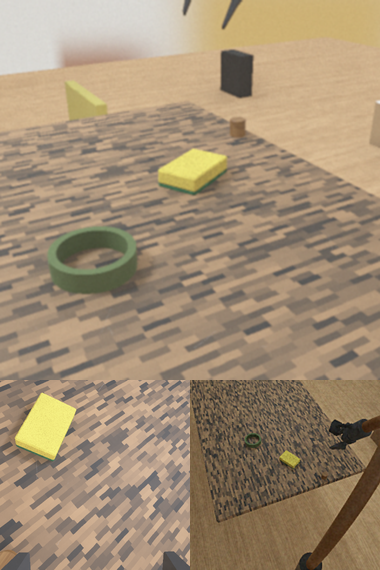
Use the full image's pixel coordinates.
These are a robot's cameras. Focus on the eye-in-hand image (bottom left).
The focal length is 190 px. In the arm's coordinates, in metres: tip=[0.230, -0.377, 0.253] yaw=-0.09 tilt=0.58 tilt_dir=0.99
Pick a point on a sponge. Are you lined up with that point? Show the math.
Sponge: pixel (45, 427)
Going straight down, the gripper lands at: (55, 548)
Offset right in the image ≈ -0.029 m
Offset up in the image ≈ 0.177 m
Image right, in the arm's axes = (cos(yaw), sin(yaw)) = (cos(-0.09), sin(-0.09)) = (0.996, -0.090)
Image up, in the arm's axes = (-sin(yaw), cos(yaw)) = (0.090, 0.996)
Move = offset right * image right + offset up * image up = -0.029 * (0.996, -0.090) + 0.177 * (0.090, 0.996) = (-0.013, 0.179) m
Target = tip + move = (0.230, -0.377) + (-0.013, 0.179) = (0.217, -0.198) m
Distance to move = sqrt((-0.013)^2 + 0.179^2) = 0.179 m
Lined up (within 0.02 m)? 0.179 >= 0.02, so no
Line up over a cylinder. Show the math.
Cylinder: pixel (1, 560)
Going straight down, the gripper lands at: (55, 548)
Offset right in the image ≈ -0.063 m
Offset up in the image ≈ -0.010 m
Image right, in the arm's axes = (cos(yaw), sin(yaw)) = (cos(-0.09), sin(-0.09)) = (0.996, -0.090)
Image up, in the arm's axes = (-sin(yaw), cos(yaw)) = (0.090, 0.996)
Move = offset right * image right + offset up * image up = -0.063 * (0.996, -0.090) + (-0.010) * (0.090, 0.996) = (-0.064, -0.004) m
Target = tip + move = (0.230, -0.377) + (-0.064, -0.004) = (0.166, -0.381) m
Distance to move = sqrt((-0.064)^2 + (-0.004)^2) = 0.064 m
Lined up to begin with (within 0.02 m)? 0.064 >= 0.02, so no
